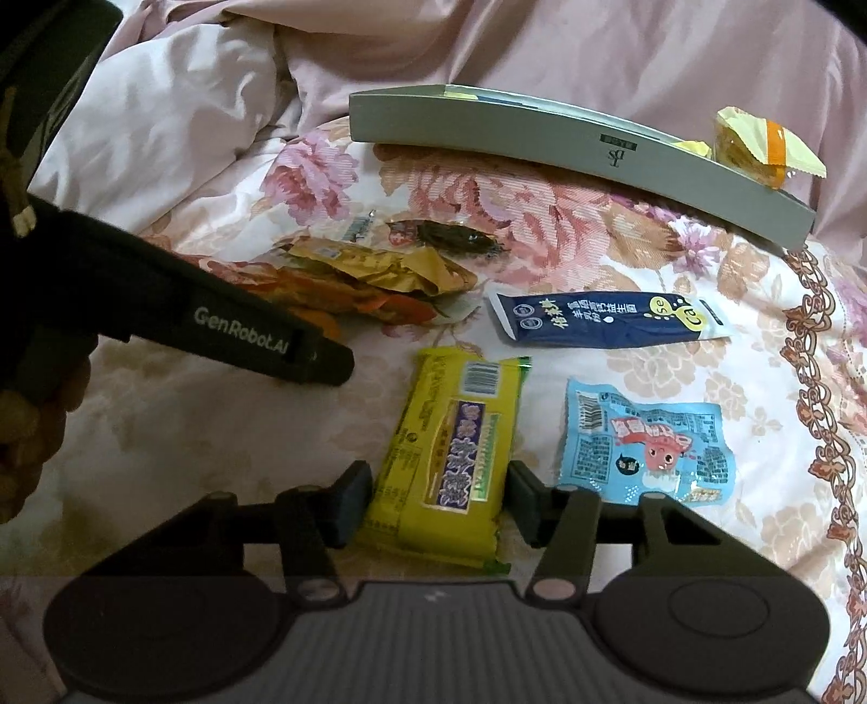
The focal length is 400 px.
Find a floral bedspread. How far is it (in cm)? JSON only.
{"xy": [167, 429], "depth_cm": 16.0}
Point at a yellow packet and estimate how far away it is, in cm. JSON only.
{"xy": [440, 482], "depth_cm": 13.2}
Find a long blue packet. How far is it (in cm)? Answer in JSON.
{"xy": [624, 448], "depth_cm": 16.2}
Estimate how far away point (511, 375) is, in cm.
17.3
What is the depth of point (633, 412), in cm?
18.0
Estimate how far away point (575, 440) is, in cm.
16.7
